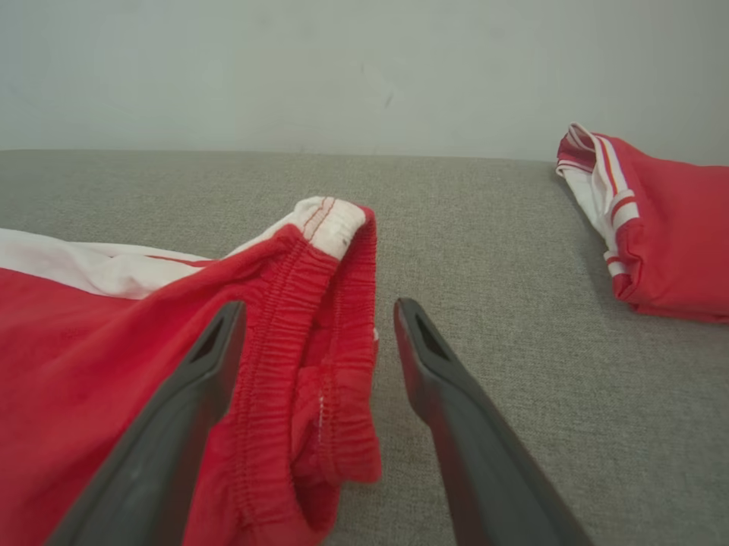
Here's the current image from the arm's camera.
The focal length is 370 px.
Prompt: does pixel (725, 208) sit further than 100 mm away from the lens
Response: Yes

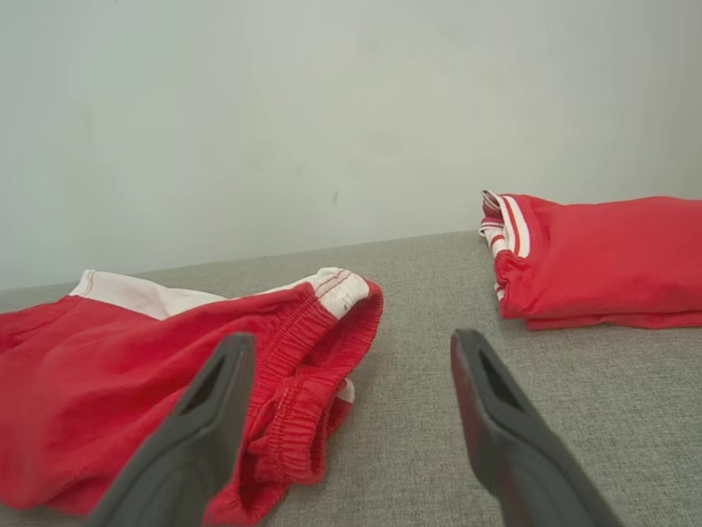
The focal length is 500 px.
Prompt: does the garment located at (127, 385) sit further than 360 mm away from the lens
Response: No

